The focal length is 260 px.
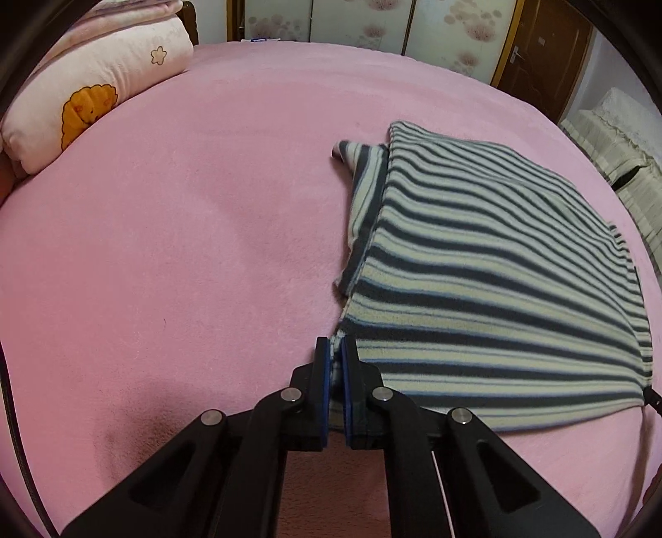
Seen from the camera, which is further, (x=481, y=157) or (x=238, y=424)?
(x=481, y=157)

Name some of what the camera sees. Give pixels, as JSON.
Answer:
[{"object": "pink plush bed", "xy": [186, 248]}]

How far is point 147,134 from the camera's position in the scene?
0.628 ft

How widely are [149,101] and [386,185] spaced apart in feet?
1.431

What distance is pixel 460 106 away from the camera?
32.8 centimetres

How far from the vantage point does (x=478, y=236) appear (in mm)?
159

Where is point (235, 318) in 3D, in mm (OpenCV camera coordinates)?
(-47, 19, 119)

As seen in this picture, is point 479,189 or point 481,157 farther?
point 481,157

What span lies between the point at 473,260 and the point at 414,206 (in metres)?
0.054

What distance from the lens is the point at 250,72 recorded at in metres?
0.335

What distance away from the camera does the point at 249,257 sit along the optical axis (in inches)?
5.34

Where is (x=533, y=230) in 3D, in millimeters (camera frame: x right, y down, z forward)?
(179, -45, 169)

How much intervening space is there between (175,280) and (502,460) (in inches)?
6.53

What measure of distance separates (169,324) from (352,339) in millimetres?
95

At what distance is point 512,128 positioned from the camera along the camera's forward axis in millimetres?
326

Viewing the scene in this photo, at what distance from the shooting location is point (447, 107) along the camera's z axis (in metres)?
0.295

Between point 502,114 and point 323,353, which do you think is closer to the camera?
point 323,353

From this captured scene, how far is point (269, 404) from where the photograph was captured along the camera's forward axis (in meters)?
0.072
